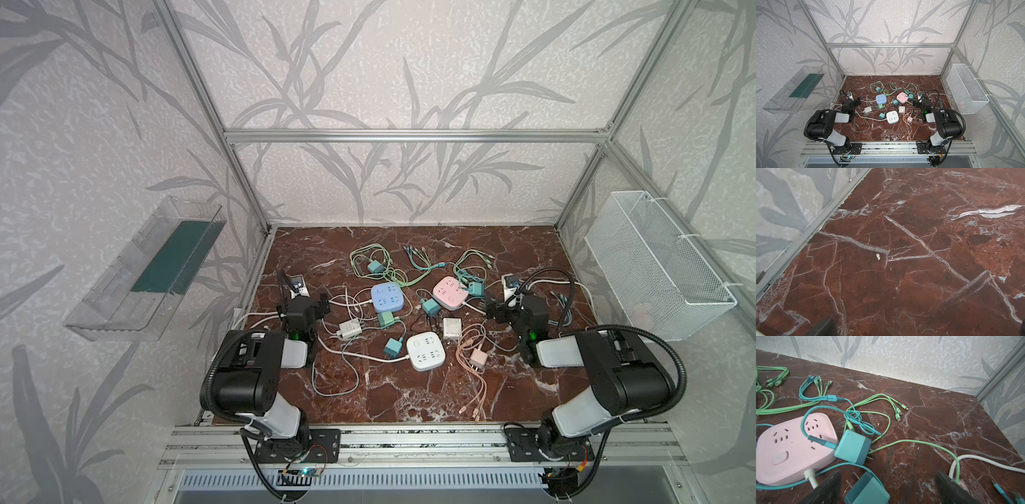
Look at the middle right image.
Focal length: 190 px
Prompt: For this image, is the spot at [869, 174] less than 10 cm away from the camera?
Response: No.

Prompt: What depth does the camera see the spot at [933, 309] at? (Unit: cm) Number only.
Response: 18.2

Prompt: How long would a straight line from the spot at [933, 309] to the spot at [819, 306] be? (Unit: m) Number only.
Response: 0.113

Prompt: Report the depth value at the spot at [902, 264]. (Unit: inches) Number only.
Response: 8.5

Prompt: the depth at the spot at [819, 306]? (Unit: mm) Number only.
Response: 213

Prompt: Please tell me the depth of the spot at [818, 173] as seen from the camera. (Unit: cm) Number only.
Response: 35.2

